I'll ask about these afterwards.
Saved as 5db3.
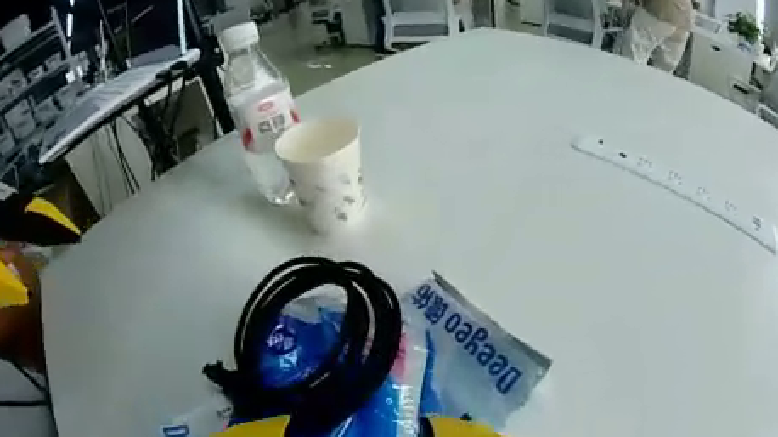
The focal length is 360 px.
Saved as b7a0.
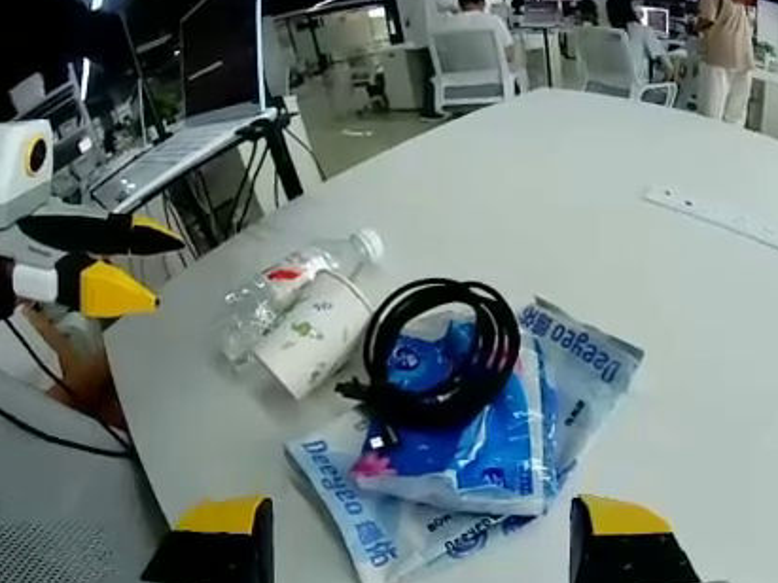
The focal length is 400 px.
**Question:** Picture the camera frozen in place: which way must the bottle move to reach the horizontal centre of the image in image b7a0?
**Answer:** right

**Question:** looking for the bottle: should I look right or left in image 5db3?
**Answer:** left

